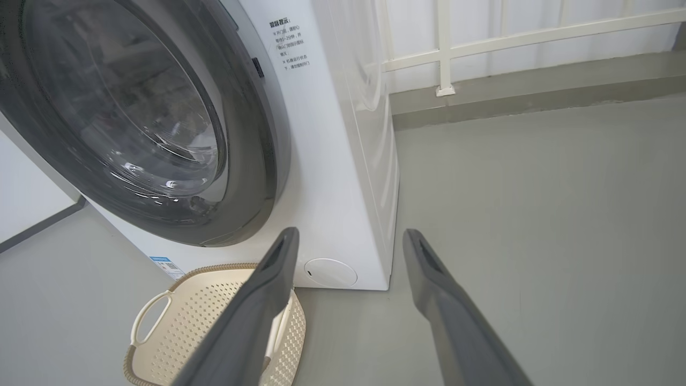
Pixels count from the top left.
Relative to the camera, the point at (x=231, y=119) sits at a depth of 27 cm.
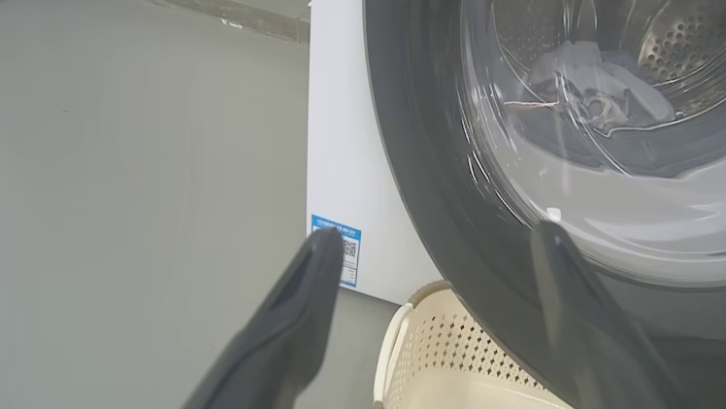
Relative to the camera, the point at (x=143, y=403) sits at a depth of 54 cm.
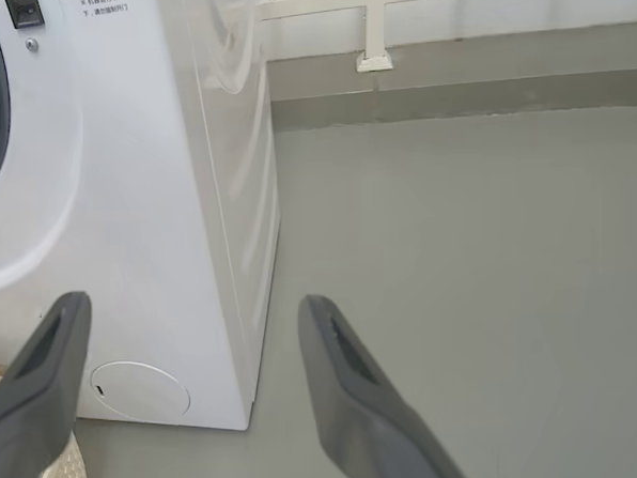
Relative to the camera, the machine at (x=136, y=158) sits at a depth of 34 cm.
